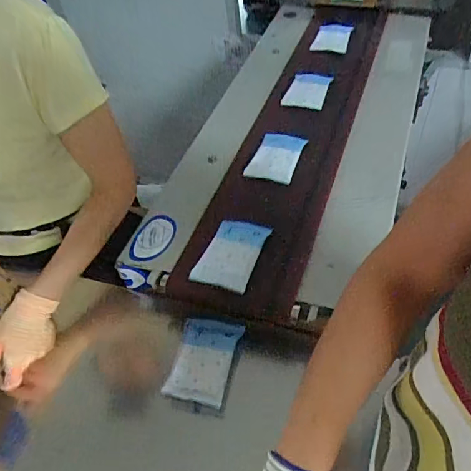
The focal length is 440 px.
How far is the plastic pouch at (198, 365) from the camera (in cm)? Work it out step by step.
Edge pixels: (215, 320), (191, 403)
Actual span ≈ 13.0 cm
Span in the image = √((215 − 191)² + (403 − 320)²) = 86 px
Depth = focal length × actual span / span in the image = 440 × 13.0 / 86 = 66.5 cm
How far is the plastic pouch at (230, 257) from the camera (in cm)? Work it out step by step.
Edge pixels: (245, 222), (216, 287)
Actual span ≈ 11.2 cm
Span in the image = √((245 − 216)² + (287 − 222)²) = 71 px
Depth = focal length × actual span / span in the image = 440 × 11.2 / 71 = 69.4 cm
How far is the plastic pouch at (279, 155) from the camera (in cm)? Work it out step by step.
Edge pixels: (285, 134), (265, 180)
Actual span ≈ 9.5 cm
Span in the image = √((285 − 265)² + (180 − 134)²) = 50 px
Depth = focal length × actual span / span in the image = 440 × 9.5 / 50 = 83.6 cm
